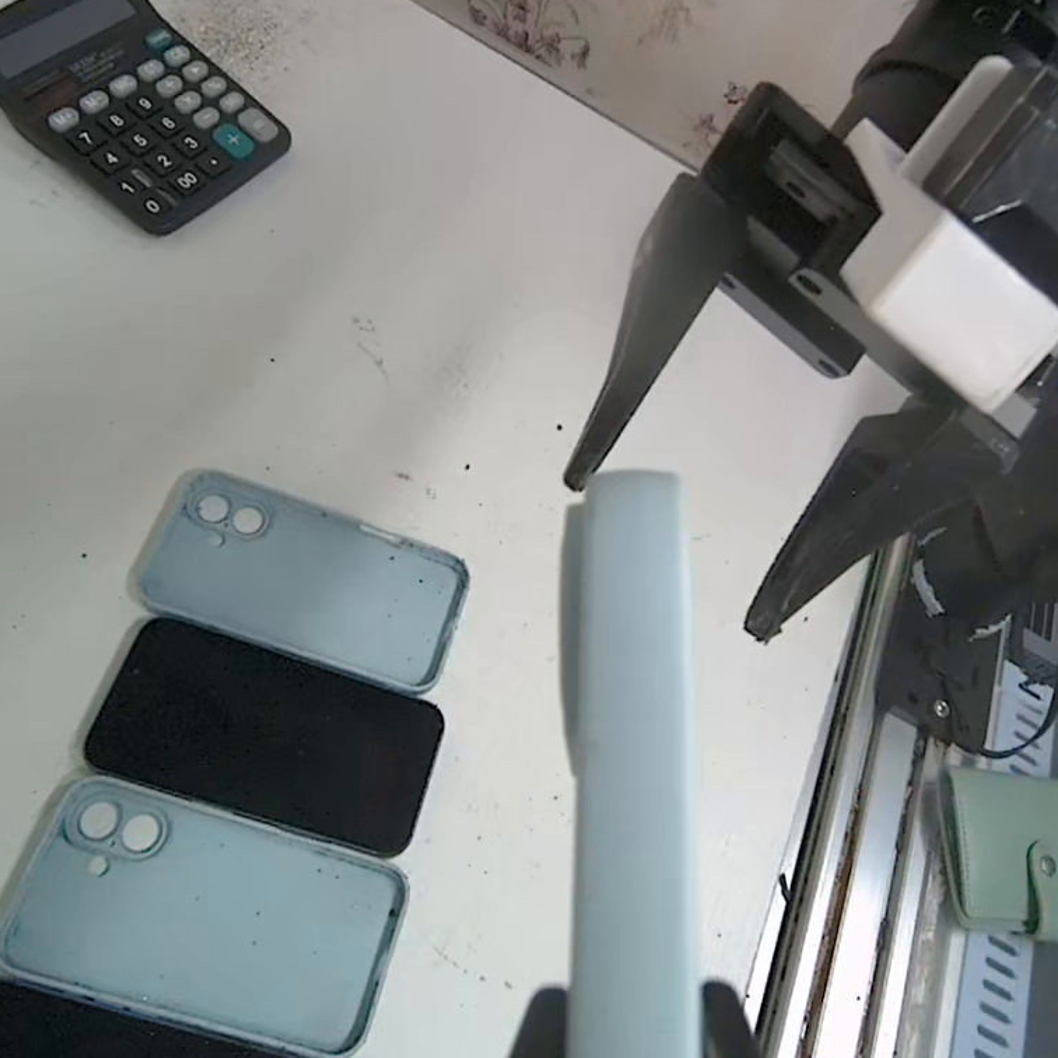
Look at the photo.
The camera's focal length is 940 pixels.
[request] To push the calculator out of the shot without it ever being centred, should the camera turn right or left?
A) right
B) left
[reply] A)
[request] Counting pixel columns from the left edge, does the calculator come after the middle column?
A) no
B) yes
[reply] A)
